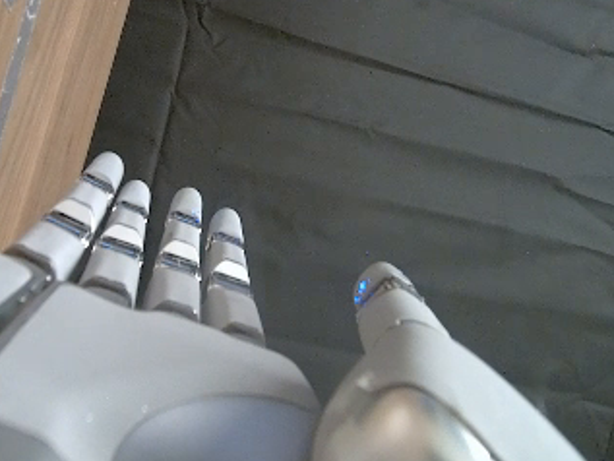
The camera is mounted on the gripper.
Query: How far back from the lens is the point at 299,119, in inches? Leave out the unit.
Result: 23.5
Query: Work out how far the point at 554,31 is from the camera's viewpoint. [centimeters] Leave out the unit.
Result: 68.8
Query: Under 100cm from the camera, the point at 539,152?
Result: Yep
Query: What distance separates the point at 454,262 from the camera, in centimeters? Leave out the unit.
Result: 67.1
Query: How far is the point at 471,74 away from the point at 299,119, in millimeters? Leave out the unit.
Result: 250
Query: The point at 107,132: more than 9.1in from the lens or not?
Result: Yep
